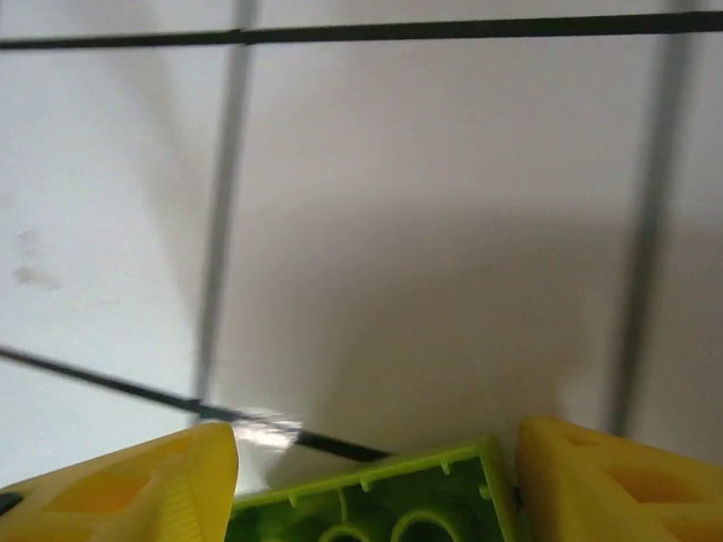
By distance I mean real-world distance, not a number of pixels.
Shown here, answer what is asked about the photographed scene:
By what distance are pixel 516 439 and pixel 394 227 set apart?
5.4 cm

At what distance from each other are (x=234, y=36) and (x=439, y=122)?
0.202 ft

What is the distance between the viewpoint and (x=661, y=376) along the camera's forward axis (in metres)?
0.088

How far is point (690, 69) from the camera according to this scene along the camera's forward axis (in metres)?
0.087

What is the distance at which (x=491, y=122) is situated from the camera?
0.099 meters

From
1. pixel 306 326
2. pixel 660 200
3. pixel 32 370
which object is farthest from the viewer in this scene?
pixel 32 370

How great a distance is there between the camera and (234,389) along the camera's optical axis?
0.394ft

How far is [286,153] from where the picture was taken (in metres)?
0.116

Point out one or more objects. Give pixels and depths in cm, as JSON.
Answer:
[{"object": "green lego", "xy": [364, 520], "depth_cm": 10.2}]

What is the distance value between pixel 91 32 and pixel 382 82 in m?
0.095

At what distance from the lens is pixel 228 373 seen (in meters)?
0.121

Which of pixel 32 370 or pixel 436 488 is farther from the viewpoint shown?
pixel 32 370

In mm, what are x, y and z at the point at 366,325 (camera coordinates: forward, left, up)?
(108, -1, -13)

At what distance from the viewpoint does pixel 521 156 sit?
0.097 metres

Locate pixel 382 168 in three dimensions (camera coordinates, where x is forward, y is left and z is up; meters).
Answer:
(0.107, -0.005, 0.024)

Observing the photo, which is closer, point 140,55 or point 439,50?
point 439,50

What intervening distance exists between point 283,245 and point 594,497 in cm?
8.4

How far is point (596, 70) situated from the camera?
93 millimetres
